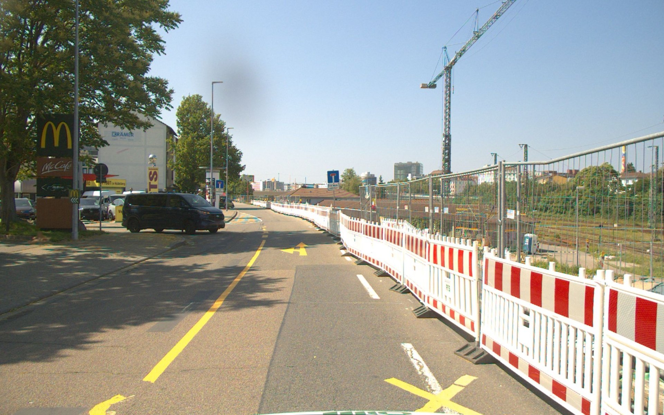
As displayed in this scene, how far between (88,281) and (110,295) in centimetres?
195

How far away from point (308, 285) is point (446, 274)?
13.3 feet

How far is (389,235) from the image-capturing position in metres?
11.8

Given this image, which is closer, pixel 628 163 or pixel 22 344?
pixel 628 163

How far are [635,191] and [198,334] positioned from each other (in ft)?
16.2

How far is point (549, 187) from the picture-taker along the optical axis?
5297mm

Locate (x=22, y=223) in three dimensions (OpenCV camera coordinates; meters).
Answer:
(-12.72, 0.76, 22.55)

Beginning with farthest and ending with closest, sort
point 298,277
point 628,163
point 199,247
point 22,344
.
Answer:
point 199,247
point 298,277
point 22,344
point 628,163

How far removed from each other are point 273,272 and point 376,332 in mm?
6243

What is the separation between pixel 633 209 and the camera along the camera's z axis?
3980 mm

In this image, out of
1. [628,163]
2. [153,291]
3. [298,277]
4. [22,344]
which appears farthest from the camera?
[298,277]

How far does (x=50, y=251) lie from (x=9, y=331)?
10.2m

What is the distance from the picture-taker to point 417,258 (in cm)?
899

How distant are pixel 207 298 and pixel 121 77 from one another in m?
15.6

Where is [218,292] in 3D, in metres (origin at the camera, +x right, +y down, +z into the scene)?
(-2.12, 1.49, 9.90)

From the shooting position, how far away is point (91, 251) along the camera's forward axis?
16.7 metres

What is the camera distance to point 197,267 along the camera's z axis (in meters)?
14.3

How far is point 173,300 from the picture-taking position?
914cm

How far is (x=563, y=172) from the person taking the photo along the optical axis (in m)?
5.00

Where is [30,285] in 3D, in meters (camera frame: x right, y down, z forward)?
(-5.87, 1.48, 10.68)

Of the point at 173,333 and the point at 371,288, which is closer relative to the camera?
the point at 173,333

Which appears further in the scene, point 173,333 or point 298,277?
point 298,277

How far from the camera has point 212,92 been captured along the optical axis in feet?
140
